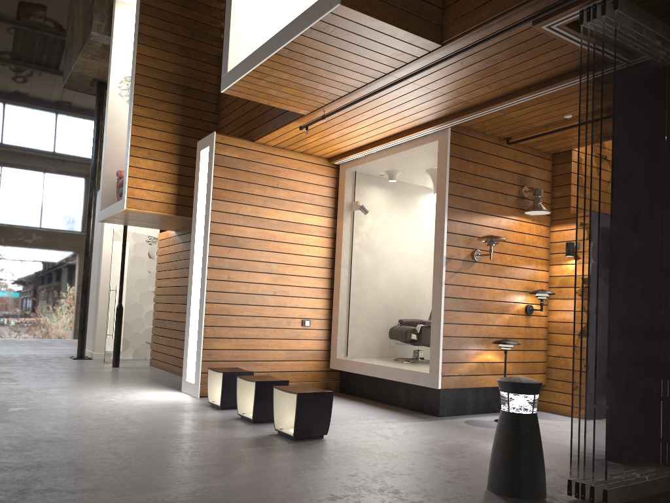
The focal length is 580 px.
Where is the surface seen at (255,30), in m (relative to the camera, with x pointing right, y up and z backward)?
(-0.76, 2.38, -5.53)

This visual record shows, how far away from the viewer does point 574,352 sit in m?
3.49

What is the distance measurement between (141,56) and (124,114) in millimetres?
1512

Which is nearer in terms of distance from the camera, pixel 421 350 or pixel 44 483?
pixel 44 483

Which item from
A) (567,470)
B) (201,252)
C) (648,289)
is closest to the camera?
(648,289)

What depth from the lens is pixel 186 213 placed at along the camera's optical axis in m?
7.78

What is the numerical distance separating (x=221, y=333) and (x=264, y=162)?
214 centimetres

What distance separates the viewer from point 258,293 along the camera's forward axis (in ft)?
23.1

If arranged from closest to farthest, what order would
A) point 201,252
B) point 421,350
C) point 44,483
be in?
point 44,483, point 201,252, point 421,350

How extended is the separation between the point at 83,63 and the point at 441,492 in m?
9.48

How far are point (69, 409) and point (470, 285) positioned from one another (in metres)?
4.20

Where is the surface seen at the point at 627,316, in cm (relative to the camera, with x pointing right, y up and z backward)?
(172, -21, -341)

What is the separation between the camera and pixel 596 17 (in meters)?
3.52

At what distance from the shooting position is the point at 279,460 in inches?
158

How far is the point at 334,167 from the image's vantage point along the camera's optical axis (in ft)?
25.2

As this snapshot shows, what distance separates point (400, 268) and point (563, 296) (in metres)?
2.22

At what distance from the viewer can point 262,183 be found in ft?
23.3

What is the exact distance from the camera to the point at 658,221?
363 cm

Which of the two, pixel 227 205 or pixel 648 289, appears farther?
pixel 227 205

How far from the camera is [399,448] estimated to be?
4543mm

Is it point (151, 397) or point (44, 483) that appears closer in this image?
point (44, 483)

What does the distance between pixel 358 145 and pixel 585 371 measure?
14.1 ft

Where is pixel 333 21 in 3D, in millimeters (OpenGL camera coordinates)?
(-11, 1807, -4054)
